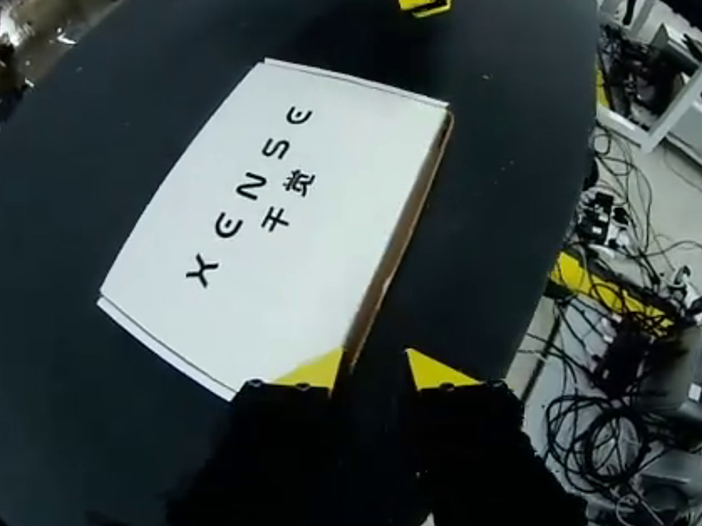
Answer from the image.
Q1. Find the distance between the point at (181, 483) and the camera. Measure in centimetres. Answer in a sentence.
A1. The estimated depth of the point at (181, 483) from the camera is 16.8 cm.

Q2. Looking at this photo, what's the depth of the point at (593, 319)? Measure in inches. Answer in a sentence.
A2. The point at (593, 319) lies at roughly 32.2 in from the camera.

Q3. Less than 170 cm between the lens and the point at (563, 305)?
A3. yes

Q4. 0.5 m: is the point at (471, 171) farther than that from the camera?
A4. no

